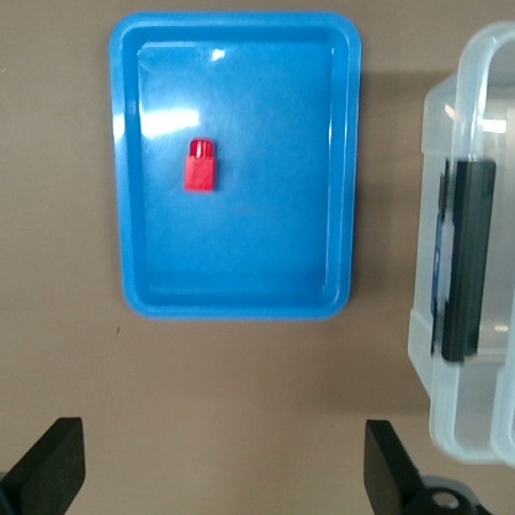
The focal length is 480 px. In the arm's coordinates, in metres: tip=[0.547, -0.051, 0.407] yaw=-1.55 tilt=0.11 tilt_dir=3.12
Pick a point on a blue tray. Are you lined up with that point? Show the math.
Blue tray: pixel (265, 84)
Going straight down, the gripper lands at: (246, 251)
Gap right in the image ~ 0.024 m
Gap up in the image ~ 0.188 m
Image right, in the arm's axes = (cos(yaw), sin(yaw)) = (cos(-1.55), sin(-1.55)) = (0.021, -1.000)
Image up, in the arm's axes = (-sin(yaw), cos(yaw)) = (1.000, 0.021)
Move = gap right * image right + gap up * image up = 0.024 * (0.021, -1.000) + 0.188 * (1.000, 0.021) = (0.189, -0.020) m
Goal = tip + move = (0.547, -0.051) + (0.189, -0.020) = (0.736, -0.071) m
Distance to move = sqrt(0.189**2 + (-0.020)**2) = 0.190 m
Lined up (within 0.02 m)? 0.190 >= 0.02, so no
